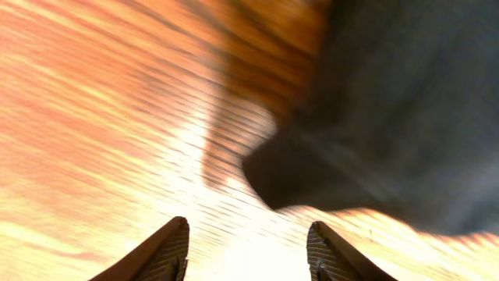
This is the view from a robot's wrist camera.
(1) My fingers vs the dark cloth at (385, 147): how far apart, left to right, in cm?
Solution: Right: 4.8 cm.
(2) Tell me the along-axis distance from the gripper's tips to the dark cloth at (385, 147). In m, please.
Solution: 0.008 m.
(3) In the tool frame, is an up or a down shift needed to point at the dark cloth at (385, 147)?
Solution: Up.
